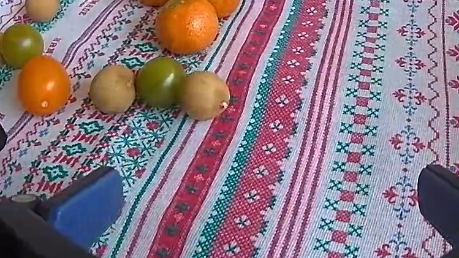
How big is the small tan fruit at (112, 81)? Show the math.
Physical size ≈ 2.6 cm
Edge pixels: (112, 64), (112, 113)
Size in pixels = 113 - 64 = 49 px
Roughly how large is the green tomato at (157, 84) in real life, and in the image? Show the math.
Physical size ≈ 2.7 cm
Edge pixels: (153, 106), (164, 57)
Size in pixels = √((164 - 153)² + (106 - 57)²) = 50 px
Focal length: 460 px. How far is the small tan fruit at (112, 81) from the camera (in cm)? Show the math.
Depth = focal length × physical size / size in pixels = 460 × 2.6 / 49 = 24.4 cm
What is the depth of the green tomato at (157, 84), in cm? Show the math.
Depth = focal length × physical size / size in pixels = 460 × 2.7 / 50 = 24.8 cm
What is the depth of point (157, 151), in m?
0.221
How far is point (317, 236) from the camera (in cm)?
18.4
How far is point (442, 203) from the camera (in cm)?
10.6
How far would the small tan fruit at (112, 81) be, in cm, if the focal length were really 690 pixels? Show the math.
Depth = focal length × physical size / size in pixels = 690 × 2.6 / 49 = 36.6 cm
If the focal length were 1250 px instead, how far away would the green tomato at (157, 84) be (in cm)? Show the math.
Depth = focal length × physical size / size in pixels = 1250 × 2.7 / 50 = 67.5 cm
